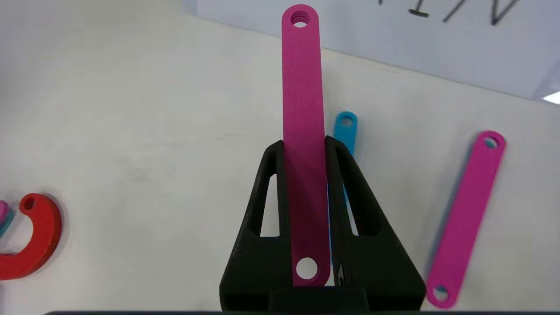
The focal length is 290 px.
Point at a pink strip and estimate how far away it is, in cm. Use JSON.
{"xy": [302, 109], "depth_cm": 13.0}
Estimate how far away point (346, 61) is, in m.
0.249
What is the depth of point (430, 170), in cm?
21.5
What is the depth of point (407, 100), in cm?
23.4
